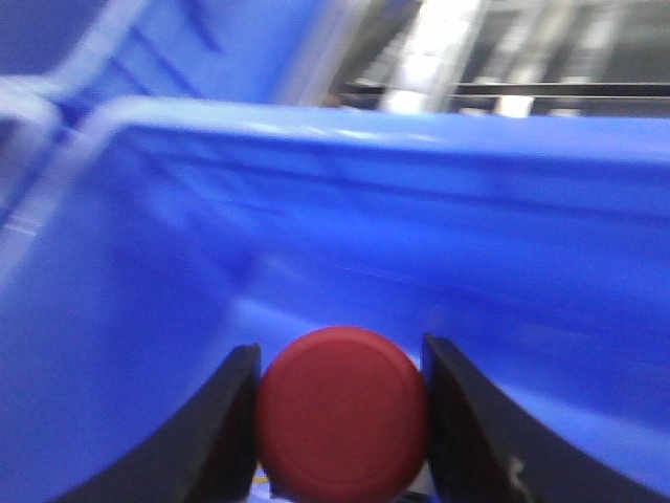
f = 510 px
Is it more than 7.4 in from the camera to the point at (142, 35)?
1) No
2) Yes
2
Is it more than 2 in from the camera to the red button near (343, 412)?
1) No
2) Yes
2
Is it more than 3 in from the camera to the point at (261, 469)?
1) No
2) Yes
2
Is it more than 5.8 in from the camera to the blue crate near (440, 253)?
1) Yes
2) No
1
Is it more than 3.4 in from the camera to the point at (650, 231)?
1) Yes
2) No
1
